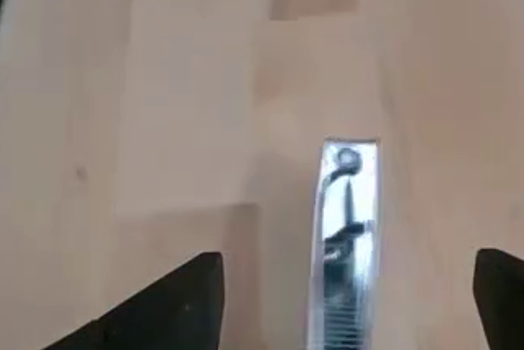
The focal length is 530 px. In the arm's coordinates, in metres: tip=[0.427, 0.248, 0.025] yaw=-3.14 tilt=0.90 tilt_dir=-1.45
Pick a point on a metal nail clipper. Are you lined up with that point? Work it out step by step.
Metal nail clipper: pixel (339, 292)
Where the gripper would land if lowered straight down: (363, 299)
Gap right in the picture ≈ -0.006 m
Gap up in the picture ≈ 0.002 m
Picture right, in the arm's axes = (cos(yaw), sin(yaw)) = (cos(-3.14), sin(-3.14)) = (-1.000, -0.002)
Picture up, in the arm's axes = (-sin(yaw), cos(yaw)) = (0.002, -1.000)
Move = gap right × picture right + gap up × picture up = -0.006 × (-1.000, -0.002) + 0.002 × (0.002, -1.000) = (0.006, -0.002) m
Goal = tip + move = (0.427, 0.248) + (0.006, -0.002) = (0.433, 0.246) m
Distance to move = √(0.006² + (-0.002)²) = 0.006 m
Lined up (within 0.02 m)? 0.006 < 0.02, so yes
